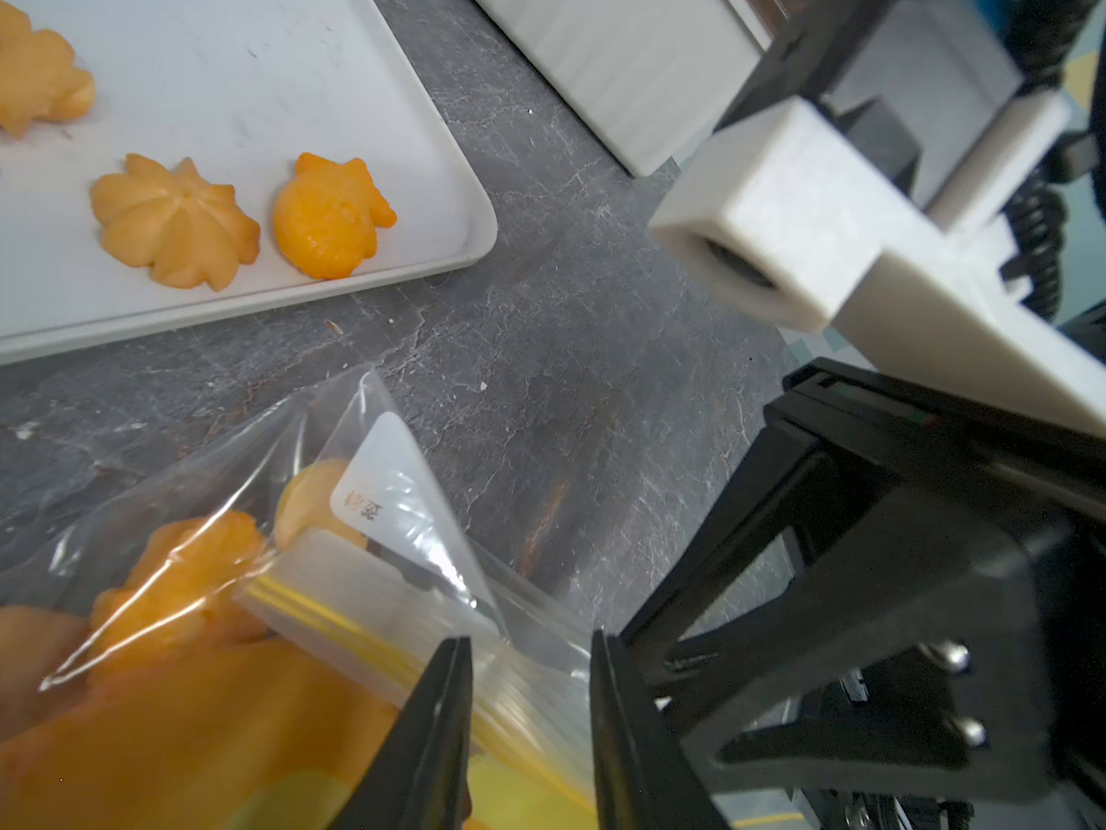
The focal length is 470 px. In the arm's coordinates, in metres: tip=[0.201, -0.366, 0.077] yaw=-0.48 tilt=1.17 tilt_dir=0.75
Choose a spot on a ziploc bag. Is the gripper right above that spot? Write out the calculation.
Ziploc bag: pixel (33, 726)
Going straight down, the gripper lands at: (389, 683)
Error right in the image ≈ -0.074 m
Error up in the image ≈ -0.009 m
Image right, in the arm's axes = (cos(yaw), sin(yaw)) = (cos(-0.48), sin(-0.48)) = (0.887, -0.462)
Image up, in the arm's axes = (-sin(yaw), cos(yaw)) = (0.462, 0.887)
Move = error right · image right + error up · image up = -0.074 · (0.887, -0.462) + (-0.009) · (0.462, 0.887) = (-0.070, 0.026) m
Target = tip + move = (0.201, -0.366) + (-0.070, 0.026) = (0.131, -0.340) m
Distance to move = √((-0.070)² + 0.026²) = 0.075 m
Lined up (within 0.02 m)? 0.075 ≥ 0.02, so no
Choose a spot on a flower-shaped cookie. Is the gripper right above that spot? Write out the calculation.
Flower-shaped cookie: pixel (177, 225)
Going straight down, the gripper lands at: (389, 683)
Error right in the image ≈ -0.091 m
Error up in the image ≈ 0.108 m
Image right, in the arm's axes = (cos(yaw), sin(yaw)) = (cos(-0.48), sin(-0.48)) = (0.887, -0.462)
Image up, in the arm's axes = (-sin(yaw), cos(yaw)) = (0.462, 0.887)
Move = error right · image right + error up · image up = -0.091 · (0.887, -0.462) + 0.108 · (0.462, 0.887) = (-0.031, 0.138) m
Target = tip + move = (0.201, -0.366) + (-0.031, 0.138) = (0.170, -0.228) m
Distance to move = √((-0.031)² + 0.138²) = 0.141 m
Lined up (within 0.02 m)? 0.141 ≥ 0.02, so no
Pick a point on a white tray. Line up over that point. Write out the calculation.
White tray: pixel (238, 80)
Going straight down, the gripper lands at: (389, 683)
Error right in the image ≈ -0.099 m
Error up in the image ≈ 0.193 m
Image right, in the arm's axes = (cos(yaw), sin(yaw)) = (cos(-0.48), sin(-0.48)) = (0.887, -0.462)
Image up, in the arm's axes = (-sin(yaw), cos(yaw)) = (0.462, 0.887)
Move = error right · image right + error up · image up = -0.099 · (0.887, -0.462) + 0.193 · (0.462, 0.887) = (0.001, 0.217) m
Target = tip + move = (0.201, -0.366) + (0.001, 0.217) = (0.202, -0.149) m
Distance to move = √(0.001² + 0.217²) = 0.217 m
Lined up before the move (within 0.02 m)? 0.217 ≥ 0.02, so no
